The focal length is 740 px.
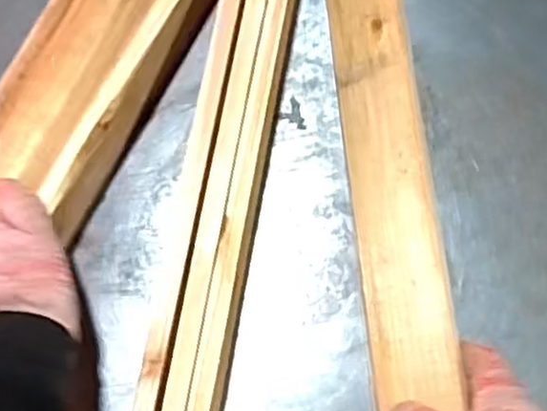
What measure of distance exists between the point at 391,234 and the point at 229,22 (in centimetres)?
19.2

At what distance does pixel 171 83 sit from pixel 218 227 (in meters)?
0.144

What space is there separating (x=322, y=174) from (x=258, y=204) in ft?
0.176

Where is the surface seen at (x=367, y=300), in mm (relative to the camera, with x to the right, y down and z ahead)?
(66, 67, 524)

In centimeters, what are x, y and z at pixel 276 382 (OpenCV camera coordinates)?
(0.2, 12.6, 53.1)

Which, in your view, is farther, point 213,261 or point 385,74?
point 385,74

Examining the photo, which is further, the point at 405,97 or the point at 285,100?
the point at 285,100

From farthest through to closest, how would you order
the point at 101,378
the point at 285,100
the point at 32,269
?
the point at 285,100 > the point at 101,378 > the point at 32,269

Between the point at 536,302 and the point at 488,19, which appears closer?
the point at 536,302

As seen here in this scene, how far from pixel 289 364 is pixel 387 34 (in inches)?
9.95

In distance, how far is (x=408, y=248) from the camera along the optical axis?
0.513 m

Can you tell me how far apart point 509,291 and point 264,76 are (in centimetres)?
23.6

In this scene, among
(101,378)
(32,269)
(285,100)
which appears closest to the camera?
(32,269)

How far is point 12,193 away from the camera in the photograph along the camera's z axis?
49.0 centimetres

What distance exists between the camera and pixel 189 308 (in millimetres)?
484

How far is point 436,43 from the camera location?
1.954 ft

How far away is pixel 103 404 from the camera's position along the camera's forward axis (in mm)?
525

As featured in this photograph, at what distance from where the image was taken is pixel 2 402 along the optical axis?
0.399 metres

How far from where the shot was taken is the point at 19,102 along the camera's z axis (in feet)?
1.852

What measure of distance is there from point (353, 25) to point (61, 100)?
0.227m

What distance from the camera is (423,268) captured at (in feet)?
1.652

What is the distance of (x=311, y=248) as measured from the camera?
0.555 m

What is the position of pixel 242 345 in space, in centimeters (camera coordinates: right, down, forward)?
(-2.2, 10.1, 54.0)
